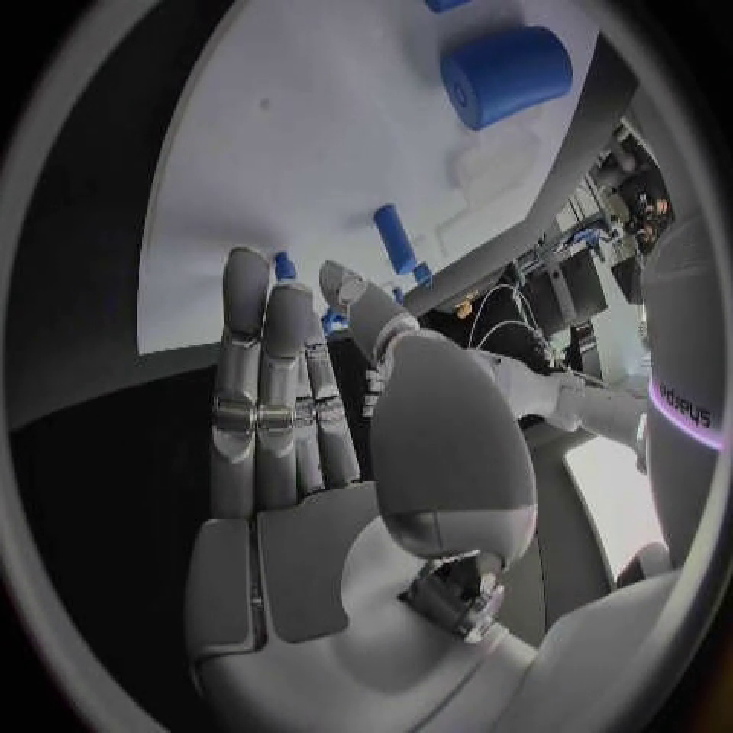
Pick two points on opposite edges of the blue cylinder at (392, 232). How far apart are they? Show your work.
Physical size: about 4.1 cm
Edge pixels: (382, 206), (408, 271)
Size in pixels = sqrt((408 - 382)^2 + (271 - 206)^2) = 70 px
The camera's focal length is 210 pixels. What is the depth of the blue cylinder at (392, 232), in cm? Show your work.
Distance = focal length * physical size / size in pixels = 210 * 4.1 / 70 = 12.3 cm
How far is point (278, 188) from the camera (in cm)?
8.2
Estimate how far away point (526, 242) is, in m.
0.42
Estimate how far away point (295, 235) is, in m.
0.12
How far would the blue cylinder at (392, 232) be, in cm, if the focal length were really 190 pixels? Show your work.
Distance = focal length * physical size / size in pixels = 190 * 4.1 / 70 = 11.1 cm
